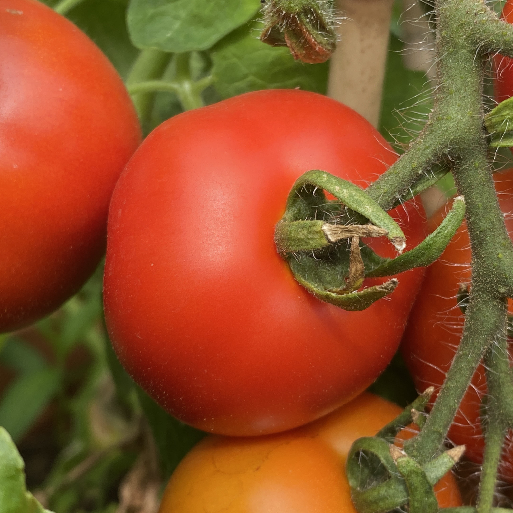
1. How far are the green calyx at pixel column 340, row 245 and the tomato sepal at pixel column 426, row 246 from each other, in mm? A rough figure will do.
22 mm.
2. Distance of the spot at column 468, row 170 relative to the ripe red tomato on vine at pixel column 234, row 269?
A: 22 mm B: 46 mm C: 97 mm D: 10 mm
B
3. What's the distance from my viewpoint to the ripe red tomato on vine at pixel column 234, row 269?
A: 370 mm B: 175 mm C: 785 mm D: 1662 mm
B
4. how far away is the spot at column 194, row 319 from the dried brown stem stub at pixel column 351, row 231
A: 20 mm B: 33 mm C: 54 mm
B
